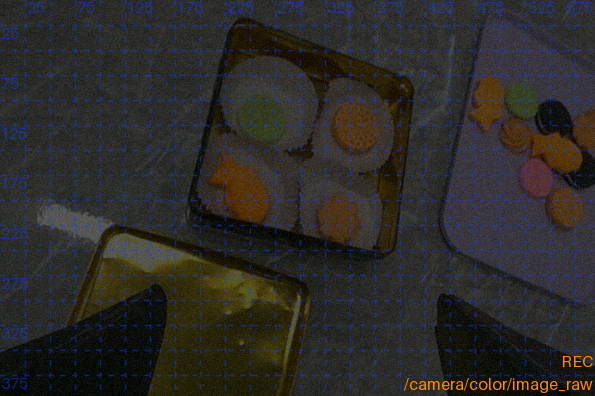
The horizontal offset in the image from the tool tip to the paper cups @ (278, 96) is 0.03 metres left.
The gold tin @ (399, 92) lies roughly 0.34 metres from the fingertips.
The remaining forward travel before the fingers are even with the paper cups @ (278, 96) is 0.29 metres.
